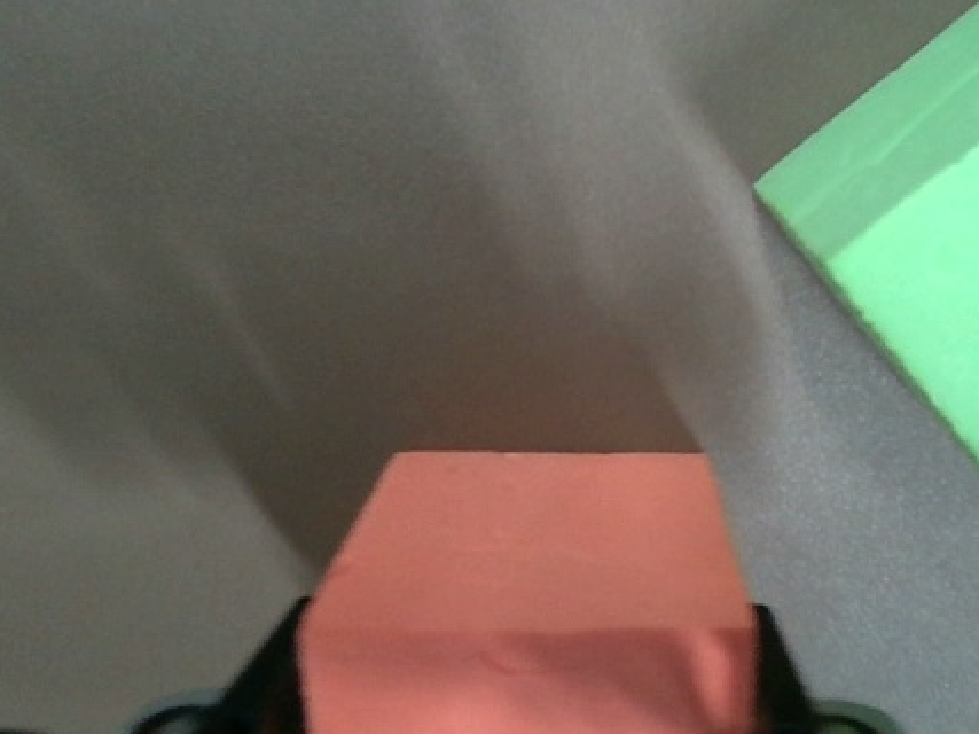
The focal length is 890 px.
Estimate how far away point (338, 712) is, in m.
0.115
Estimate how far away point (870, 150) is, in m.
0.130
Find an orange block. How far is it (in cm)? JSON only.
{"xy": [528, 622], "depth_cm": 11.5}
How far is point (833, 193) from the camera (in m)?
0.126
